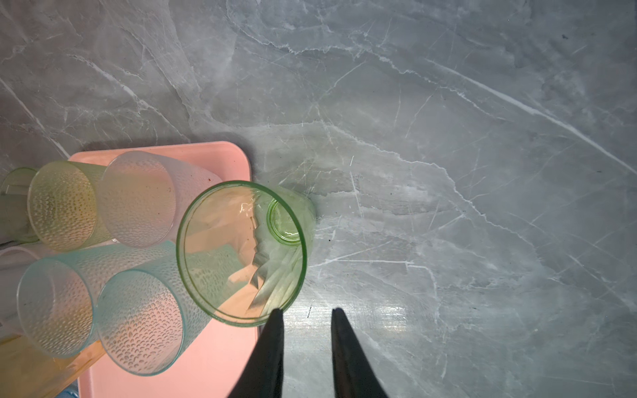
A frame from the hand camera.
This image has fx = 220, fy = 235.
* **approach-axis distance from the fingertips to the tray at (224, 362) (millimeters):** 106
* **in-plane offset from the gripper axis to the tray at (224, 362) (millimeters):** left: 116 / down: 226
